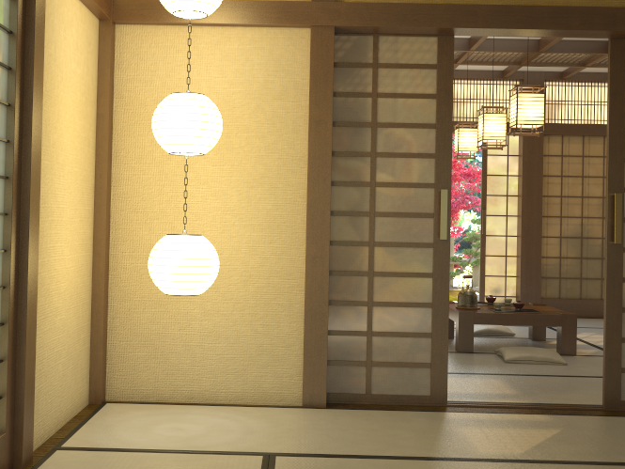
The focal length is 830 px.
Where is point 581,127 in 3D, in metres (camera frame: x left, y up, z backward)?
(-3.27, 1.31, -10.22)

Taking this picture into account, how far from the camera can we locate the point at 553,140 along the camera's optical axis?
10.3 meters

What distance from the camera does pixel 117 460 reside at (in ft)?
12.1

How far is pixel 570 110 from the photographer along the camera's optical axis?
10314 mm

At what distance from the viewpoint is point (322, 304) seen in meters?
4.87

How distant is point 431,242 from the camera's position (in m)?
5.06

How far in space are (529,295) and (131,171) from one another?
6.60 meters

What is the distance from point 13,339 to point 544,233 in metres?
8.01

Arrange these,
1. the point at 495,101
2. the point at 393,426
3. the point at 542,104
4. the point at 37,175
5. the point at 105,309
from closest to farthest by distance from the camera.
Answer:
the point at 37,175 < the point at 393,426 < the point at 105,309 < the point at 542,104 < the point at 495,101

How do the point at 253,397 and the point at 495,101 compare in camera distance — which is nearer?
the point at 253,397

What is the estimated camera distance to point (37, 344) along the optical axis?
3806 mm

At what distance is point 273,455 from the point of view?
12.6 ft

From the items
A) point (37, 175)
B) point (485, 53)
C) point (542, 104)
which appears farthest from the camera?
point (485, 53)

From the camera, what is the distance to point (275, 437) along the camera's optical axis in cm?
415

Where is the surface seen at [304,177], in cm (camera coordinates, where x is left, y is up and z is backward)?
(5, 34, -491)

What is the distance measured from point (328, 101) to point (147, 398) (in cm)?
204

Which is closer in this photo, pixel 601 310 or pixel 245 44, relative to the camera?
pixel 245 44

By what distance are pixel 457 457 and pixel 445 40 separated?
248 cm

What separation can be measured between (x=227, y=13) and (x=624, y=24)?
7.56 feet

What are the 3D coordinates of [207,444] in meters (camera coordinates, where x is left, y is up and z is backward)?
(0.50, -1.00, -3.99)

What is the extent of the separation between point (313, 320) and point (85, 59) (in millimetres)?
1957

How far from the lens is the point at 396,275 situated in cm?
505
